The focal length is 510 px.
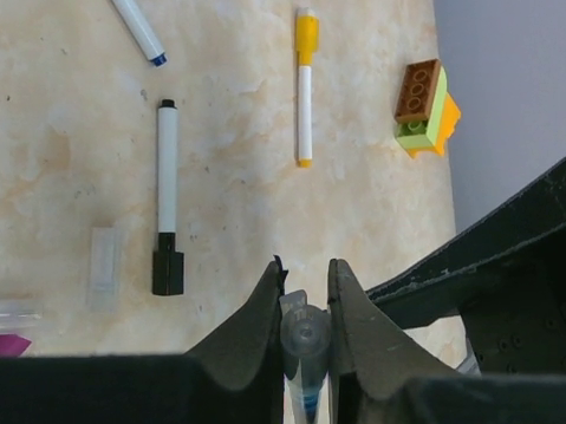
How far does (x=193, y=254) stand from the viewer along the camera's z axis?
297mm

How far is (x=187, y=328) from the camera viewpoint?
293mm

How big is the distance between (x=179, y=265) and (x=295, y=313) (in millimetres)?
173

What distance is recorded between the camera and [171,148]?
27.7 centimetres

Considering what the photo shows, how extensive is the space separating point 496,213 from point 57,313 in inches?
7.67

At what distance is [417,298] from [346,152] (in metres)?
0.245

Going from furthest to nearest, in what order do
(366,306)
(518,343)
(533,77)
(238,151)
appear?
(533,77), (238,151), (518,343), (366,306)

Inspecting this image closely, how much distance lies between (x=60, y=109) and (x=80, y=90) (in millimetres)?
14

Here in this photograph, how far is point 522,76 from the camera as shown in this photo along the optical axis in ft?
1.800

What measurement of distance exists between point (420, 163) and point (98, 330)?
35.6 cm

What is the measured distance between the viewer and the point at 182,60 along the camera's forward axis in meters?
0.293

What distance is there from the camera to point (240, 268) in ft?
1.062

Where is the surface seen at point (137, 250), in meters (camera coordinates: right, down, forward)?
(-0.075, 0.020, 0.270)

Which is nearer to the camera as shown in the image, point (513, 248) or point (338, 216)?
point (513, 248)

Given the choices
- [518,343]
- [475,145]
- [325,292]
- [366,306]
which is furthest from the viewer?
[475,145]

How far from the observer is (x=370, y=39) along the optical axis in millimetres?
442

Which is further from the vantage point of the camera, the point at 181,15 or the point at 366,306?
the point at 181,15

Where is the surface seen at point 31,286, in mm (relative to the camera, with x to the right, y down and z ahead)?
(-111, 33, 231)

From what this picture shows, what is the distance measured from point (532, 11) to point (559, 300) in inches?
18.54

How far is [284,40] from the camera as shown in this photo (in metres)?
0.358

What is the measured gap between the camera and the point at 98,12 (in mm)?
255

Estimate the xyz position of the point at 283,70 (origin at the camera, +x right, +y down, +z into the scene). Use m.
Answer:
(0.000, -0.099, 0.356)
